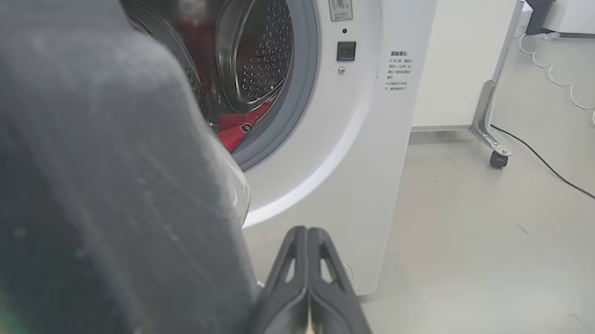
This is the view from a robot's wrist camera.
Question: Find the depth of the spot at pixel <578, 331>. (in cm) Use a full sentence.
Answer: The spot at pixel <578, 331> is at a depth of 59.2 cm.

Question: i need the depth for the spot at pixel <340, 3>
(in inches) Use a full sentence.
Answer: The spot at pixel <340, 3> appears at a camera distance of 14.6 in.

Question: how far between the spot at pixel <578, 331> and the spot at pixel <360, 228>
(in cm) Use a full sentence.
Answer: The spot at pixel <578, 331> and the spot at pixel <360, 228> sit about 47.2 cm from each other.

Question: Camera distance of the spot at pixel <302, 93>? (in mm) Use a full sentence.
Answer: In camera coordinates, the spot at pixel <302, 93> has a depth of 410 mm.

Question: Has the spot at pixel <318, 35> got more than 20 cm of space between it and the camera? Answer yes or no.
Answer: yes

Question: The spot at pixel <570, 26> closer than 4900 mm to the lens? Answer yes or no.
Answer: yes

